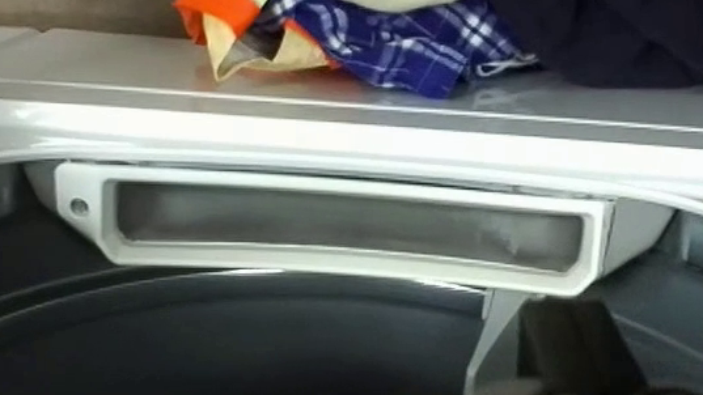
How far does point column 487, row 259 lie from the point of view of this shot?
roughly 29.7in
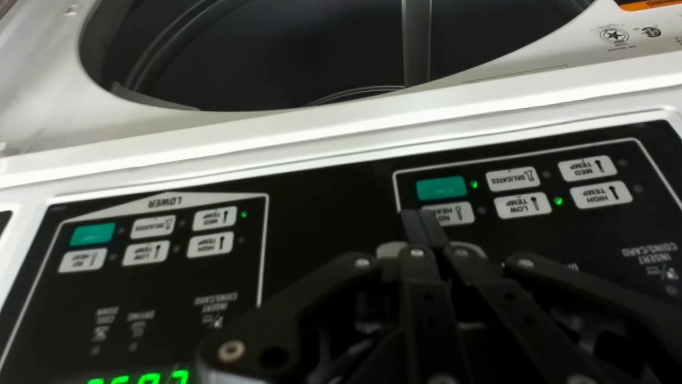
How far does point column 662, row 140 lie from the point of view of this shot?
roughly 7.6in
